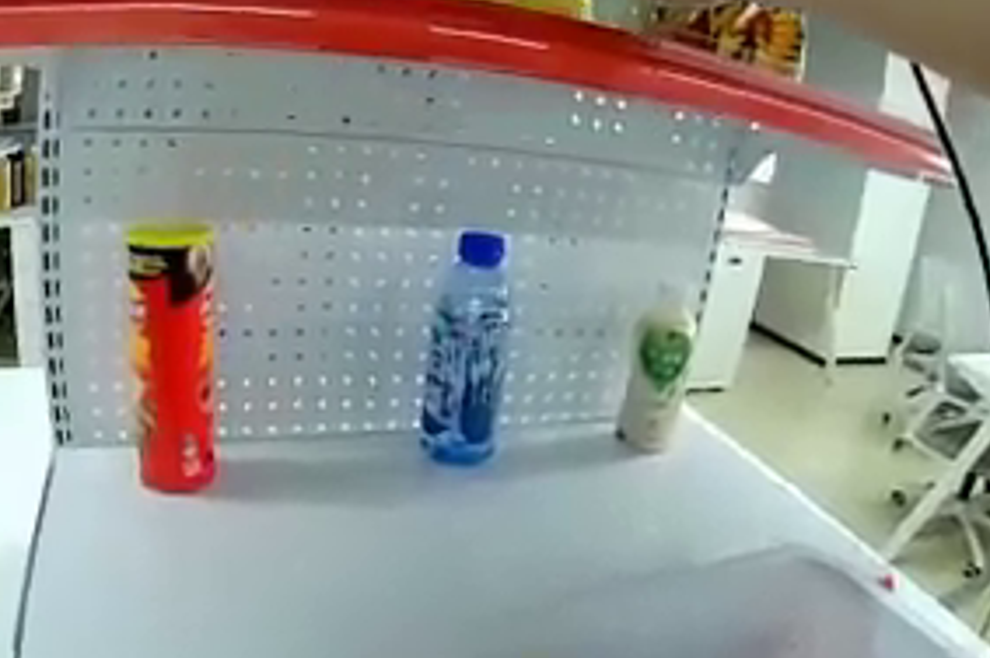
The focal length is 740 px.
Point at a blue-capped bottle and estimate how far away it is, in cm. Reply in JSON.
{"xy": [470, 337], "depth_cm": 63.3}
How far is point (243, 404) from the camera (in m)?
0.670
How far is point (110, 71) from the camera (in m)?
0.513
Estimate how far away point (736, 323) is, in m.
3.551
